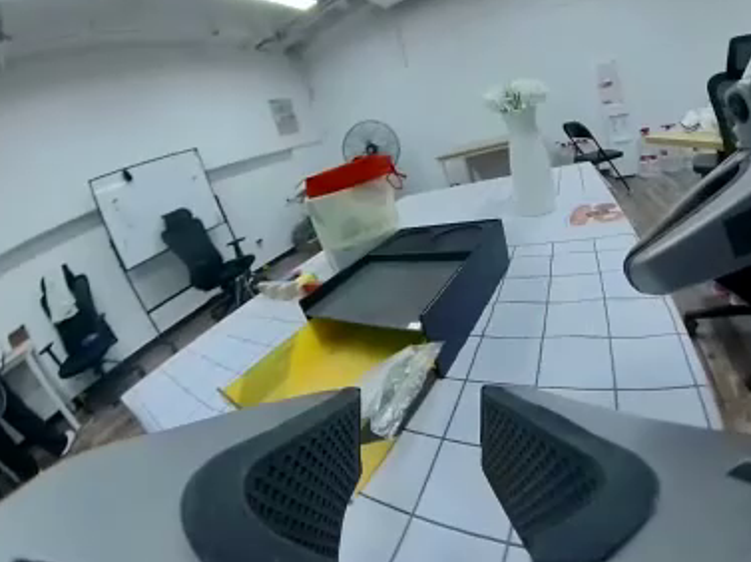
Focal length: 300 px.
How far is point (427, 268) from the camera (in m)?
0.41
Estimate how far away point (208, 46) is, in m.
3.03
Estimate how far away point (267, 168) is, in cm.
384.2
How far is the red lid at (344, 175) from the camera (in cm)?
57.2
